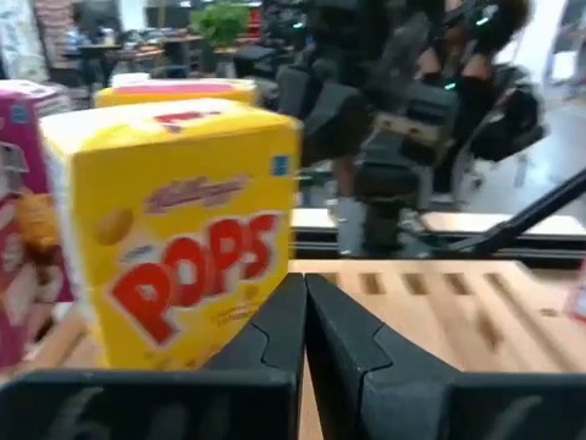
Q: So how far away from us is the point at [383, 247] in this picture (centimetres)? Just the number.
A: 59.5
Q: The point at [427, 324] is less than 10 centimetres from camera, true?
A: No.
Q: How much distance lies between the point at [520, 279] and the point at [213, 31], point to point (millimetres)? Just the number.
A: 1611
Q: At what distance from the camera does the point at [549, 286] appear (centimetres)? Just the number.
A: 55.0
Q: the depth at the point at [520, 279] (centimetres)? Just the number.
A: 26.1
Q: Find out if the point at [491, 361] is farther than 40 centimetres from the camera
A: No.
